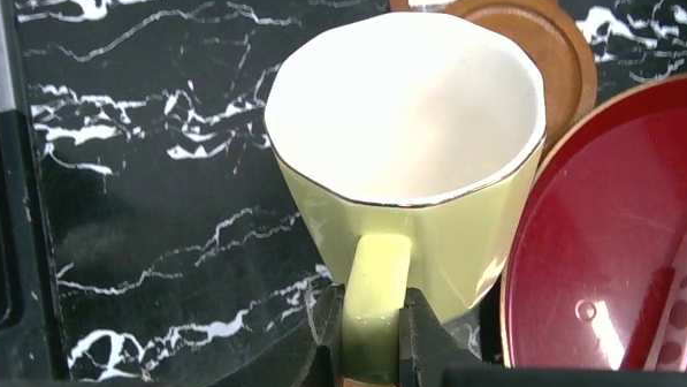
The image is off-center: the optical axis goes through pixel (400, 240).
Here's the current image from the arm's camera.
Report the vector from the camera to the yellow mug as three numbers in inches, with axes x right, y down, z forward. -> 0.1, -1.6, 6.0
